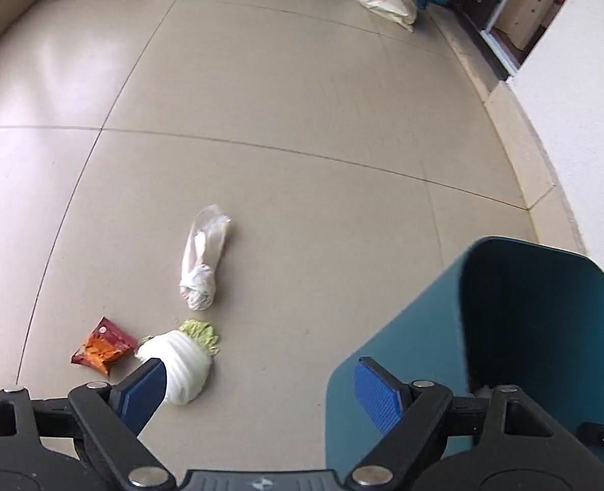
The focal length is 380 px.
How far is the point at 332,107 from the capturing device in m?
0.737

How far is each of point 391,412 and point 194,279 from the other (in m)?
0.377

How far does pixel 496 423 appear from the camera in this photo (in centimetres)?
7.3

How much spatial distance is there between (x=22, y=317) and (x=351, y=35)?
3.307ft

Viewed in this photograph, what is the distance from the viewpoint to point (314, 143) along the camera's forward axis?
66.5 cm

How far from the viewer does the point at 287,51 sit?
81.6 centimetres

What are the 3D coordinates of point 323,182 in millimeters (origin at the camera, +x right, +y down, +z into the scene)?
(35, -104, 623)

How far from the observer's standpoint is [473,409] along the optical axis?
8.9 centimetres

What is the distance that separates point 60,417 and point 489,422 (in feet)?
0.345

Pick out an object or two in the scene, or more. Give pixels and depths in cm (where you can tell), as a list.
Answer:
- knotted white plastic bag (203, 265): 46.0 cm
- teal trash bin (392, 341)
- orange snack wrapper (102, 351): 38.9 cm

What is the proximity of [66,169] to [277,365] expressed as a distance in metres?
0.440

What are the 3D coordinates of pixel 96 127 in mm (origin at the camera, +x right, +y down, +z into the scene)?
(-349, -212, 573)

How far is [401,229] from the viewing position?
61.5cm

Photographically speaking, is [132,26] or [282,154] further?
[132,26]

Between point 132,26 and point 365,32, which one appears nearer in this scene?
point 132,26

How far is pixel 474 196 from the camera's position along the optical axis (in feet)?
2.362

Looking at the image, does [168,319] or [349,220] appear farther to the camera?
[349,220]

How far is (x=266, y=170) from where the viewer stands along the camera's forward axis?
1.981 feet
